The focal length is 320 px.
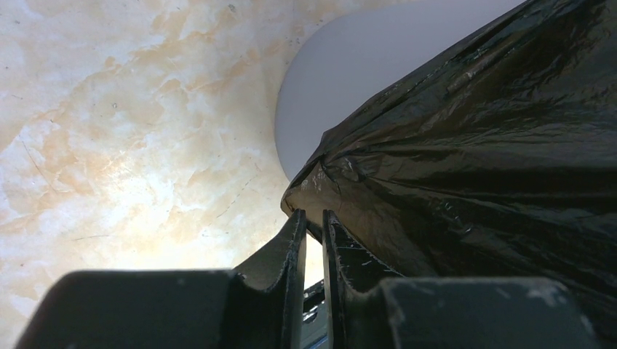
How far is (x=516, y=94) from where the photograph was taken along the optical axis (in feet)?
0.395

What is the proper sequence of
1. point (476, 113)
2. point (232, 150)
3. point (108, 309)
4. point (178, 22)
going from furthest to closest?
point (232, 150), point (178, 22), point (476, 113), point (108, 309)

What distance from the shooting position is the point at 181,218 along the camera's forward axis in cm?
24.7

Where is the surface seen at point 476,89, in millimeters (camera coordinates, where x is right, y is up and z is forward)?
(66, 35, 127)

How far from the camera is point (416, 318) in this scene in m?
0.032

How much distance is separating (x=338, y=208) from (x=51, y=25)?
18.2 centimetres

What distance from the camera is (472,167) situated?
0.124 meters

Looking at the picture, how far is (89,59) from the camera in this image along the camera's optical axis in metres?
0.182

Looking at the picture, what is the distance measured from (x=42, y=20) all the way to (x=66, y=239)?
13.2cm

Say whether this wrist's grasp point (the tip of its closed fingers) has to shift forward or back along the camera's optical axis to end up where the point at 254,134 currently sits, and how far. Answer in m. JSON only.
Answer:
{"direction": "forward", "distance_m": 0.112}

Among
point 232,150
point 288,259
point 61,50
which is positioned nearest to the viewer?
point 288,259

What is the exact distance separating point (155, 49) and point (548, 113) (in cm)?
21.4

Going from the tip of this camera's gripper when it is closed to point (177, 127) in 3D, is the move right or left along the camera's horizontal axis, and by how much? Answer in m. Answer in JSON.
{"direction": "left", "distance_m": 0.097}

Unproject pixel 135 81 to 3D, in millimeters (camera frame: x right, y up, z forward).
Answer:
(-114, 59, 199)

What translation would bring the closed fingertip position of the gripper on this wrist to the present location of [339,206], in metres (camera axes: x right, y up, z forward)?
(0.012, 0.004, 0.001)

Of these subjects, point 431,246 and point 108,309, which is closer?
point 108,309

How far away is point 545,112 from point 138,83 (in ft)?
0.716

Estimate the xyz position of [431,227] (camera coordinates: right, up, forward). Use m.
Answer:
(0.048, -0.022, 0.128)

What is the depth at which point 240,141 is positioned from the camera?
25.6 cm

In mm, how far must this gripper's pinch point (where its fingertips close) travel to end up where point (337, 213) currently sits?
12

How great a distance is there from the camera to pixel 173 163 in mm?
230

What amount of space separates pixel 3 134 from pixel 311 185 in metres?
0.172

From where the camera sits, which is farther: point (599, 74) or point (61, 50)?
point (61, 50)

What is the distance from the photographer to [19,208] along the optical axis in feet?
0.607

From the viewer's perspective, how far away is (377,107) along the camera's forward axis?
14.0 cm

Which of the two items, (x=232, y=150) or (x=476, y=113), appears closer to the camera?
(x=476, y=113)

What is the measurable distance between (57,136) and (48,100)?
0.021 meters
